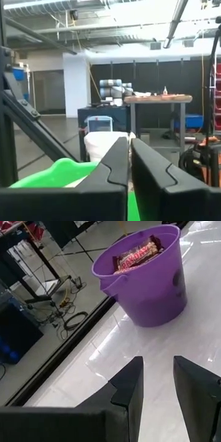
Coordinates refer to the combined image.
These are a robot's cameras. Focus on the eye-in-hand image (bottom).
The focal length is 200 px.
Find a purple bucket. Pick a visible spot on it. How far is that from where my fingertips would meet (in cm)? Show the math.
Where the fingertips would meet: at (157, 368), depth: about 11.0 cm
Purple bucket: at (147, 279), depth: about 26.5 cm
Ahead = object depth - fingertip depth = 26.5 - 11.0 = 15.5 cm
Right of the fingertips: about 0.0 cm
Down from the fingertips: about -9.1 cm
Distance = sqrt(ahead^2 + right^2 + down^2) = sqrt(15.5^2 + 0.0^2 + (-9.1)^2) = 18.0 cm
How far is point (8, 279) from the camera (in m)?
2.946
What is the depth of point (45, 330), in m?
2.389
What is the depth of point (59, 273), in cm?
331.2
